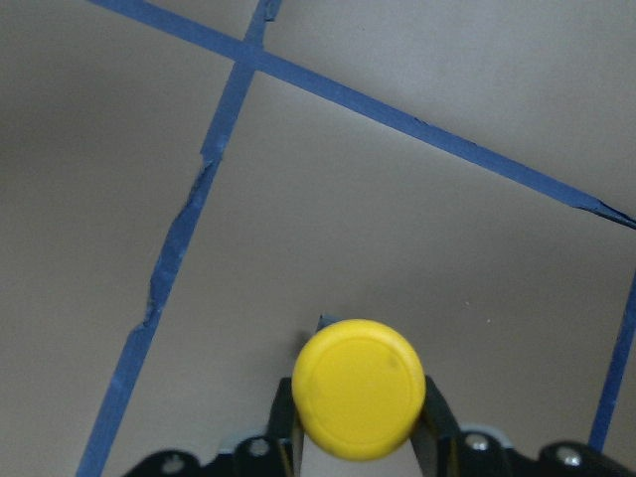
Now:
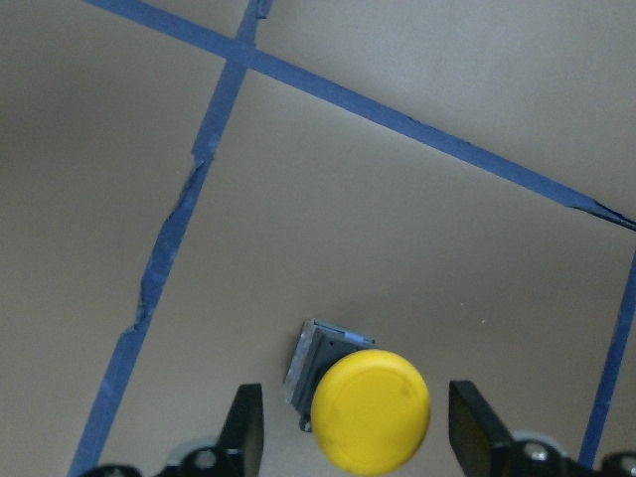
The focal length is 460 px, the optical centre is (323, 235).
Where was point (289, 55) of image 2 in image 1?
[297, 56]
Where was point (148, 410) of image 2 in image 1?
[157, 406]
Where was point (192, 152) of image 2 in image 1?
[200, 152]
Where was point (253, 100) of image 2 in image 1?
[261, 101]
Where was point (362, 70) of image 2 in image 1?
[368, 71]
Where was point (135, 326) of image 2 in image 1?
[145, 323]
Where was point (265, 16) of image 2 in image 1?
[273, 18]
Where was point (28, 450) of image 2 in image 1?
[39, 444]
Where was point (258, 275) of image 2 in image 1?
[265, 274]
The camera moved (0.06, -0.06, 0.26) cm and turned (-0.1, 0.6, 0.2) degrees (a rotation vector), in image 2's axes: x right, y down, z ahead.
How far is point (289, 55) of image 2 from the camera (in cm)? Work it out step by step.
Match in image 1: (297, 56)
Lens distortion: small
With the camera's turn undone = (297, 56) rotated by (0.1, -0.6, -0.2) degrees = (292, 55)
Parallax in x = 292 - 289 = 3 px, too small to triangulate
Depth: about 21.4 cm
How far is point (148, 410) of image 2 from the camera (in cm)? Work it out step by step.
Match in image 1: (157, 406)
Lens distortion: small
With the camera's turn undone = (157, 406) rotated by (0.1, -0.6, -0.2) degrees = (152, 406)
Parallax in x = 152 - 148 = 4 px, too small to triangulate
Depth: about 19.7 cm
